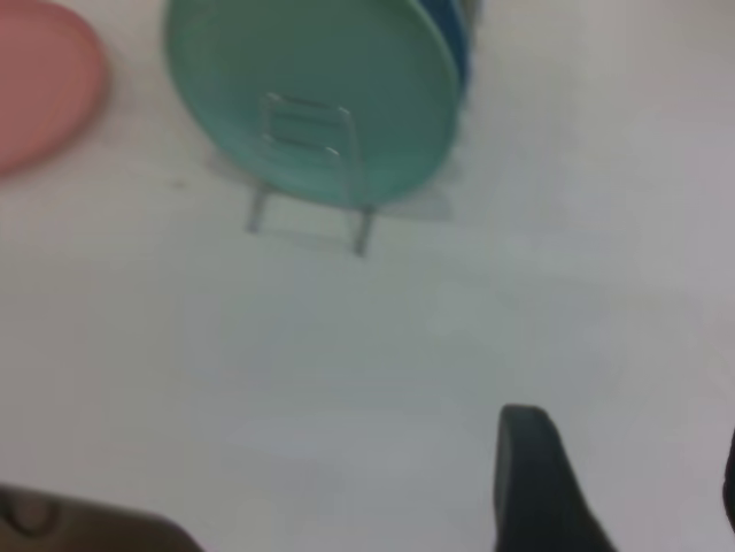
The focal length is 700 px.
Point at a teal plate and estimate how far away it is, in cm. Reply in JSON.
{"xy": [373, 58], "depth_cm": 43.6}
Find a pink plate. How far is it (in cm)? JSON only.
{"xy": [52, 58], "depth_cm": 61.3}
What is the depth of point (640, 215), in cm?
53.4
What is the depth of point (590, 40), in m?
0.638
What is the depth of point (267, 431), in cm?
44.5
